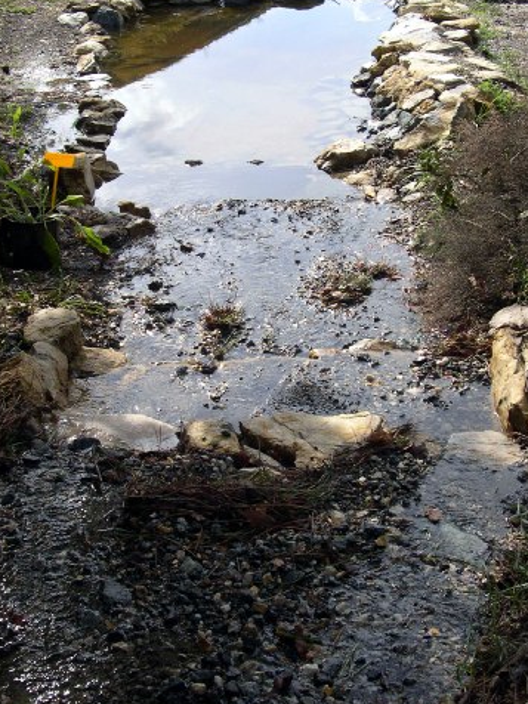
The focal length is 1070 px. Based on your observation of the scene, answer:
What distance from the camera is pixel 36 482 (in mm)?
4945

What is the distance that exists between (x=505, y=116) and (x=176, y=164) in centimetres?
350

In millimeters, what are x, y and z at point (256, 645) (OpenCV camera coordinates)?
(-27, 1095, 3996)

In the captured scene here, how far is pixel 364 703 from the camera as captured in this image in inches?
148

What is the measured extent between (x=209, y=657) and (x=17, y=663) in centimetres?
70

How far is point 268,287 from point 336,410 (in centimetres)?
192

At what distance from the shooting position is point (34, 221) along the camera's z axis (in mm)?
7627

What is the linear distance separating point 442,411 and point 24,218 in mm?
3449

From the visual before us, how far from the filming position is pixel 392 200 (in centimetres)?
898

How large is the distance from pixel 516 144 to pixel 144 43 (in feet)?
26.9

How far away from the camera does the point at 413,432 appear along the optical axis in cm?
554

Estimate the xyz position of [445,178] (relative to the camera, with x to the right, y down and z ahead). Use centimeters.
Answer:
(134, -128, 782)

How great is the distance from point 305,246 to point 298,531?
3993 mm

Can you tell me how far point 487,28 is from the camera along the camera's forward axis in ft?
44.1

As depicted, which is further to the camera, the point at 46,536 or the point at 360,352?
the point at 360,352

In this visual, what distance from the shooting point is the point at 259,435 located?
5325mm

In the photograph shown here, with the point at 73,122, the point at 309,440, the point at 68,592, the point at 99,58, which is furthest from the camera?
the point at 99,58

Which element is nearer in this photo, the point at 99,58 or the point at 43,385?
the point at 43,385

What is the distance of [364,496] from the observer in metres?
4.95

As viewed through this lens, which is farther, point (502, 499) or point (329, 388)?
point (329, 388)

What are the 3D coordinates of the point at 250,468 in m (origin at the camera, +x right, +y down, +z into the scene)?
(-0.06, 0.55, 5.09)

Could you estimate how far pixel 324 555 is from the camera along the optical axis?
4494 mm

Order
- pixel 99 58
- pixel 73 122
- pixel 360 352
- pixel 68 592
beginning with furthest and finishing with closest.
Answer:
1. pixel 99 58
2. pixel 73 122
3. pixel 360 352
4. pixel 68 592
